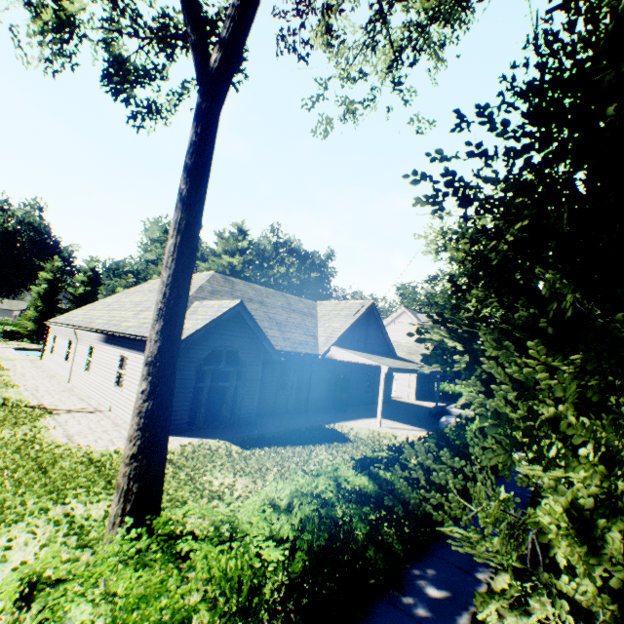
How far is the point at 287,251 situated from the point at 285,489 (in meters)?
77.7

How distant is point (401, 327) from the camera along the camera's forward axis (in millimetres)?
50469

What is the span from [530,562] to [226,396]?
12.5m

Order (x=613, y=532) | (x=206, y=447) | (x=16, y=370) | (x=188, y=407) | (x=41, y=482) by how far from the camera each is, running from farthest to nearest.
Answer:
(x=16, y=370) > (x=188, y=407) > (x=206, y=447) > (x=41, y=482) > (x=613, y=532)

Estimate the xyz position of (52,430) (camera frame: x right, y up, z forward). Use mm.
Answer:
(-8712, -3972, 10461)

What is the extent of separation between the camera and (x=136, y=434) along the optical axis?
17.4 feet

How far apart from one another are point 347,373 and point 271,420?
26.0 ft

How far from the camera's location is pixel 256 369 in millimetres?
14461

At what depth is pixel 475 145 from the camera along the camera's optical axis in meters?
3.62

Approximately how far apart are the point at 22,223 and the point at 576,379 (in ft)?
250

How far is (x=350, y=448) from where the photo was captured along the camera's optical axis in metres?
12.1

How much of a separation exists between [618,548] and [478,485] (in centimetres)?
81

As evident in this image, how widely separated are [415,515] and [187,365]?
9.37 meters

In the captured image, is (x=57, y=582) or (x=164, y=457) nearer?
(x=57, y=582)

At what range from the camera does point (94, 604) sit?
4.15 meters

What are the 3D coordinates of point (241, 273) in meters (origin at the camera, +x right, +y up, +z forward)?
(-12.31, 6.70, 54.31)

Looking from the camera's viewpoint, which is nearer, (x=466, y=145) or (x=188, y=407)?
(x=466, y=145)

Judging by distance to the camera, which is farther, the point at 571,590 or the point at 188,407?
the point at 188,407

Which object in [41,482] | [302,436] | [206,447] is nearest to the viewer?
[41,482]

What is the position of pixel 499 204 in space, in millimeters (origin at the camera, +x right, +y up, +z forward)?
(2003, 1150, 3330)

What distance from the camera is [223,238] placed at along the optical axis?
5722cm

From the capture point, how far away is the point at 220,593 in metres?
2.70

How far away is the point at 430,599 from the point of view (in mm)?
4863
